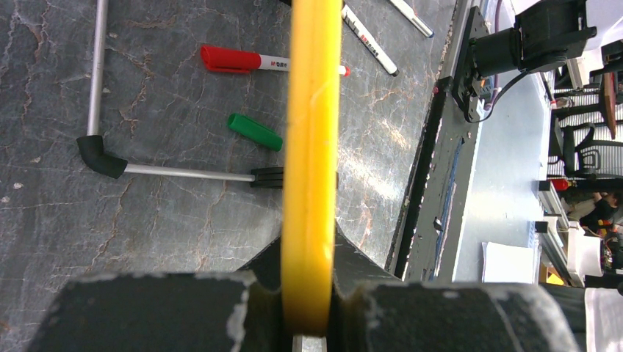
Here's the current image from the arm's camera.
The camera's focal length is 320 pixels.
The surface at column 494, row 205 has a depth from the camera of 57.8 cm.
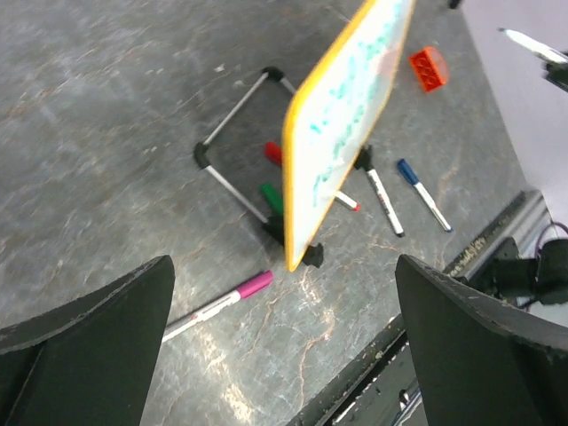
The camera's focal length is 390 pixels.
The surface at column 508, row 173 has a depth from the camera of 74.4 cm.
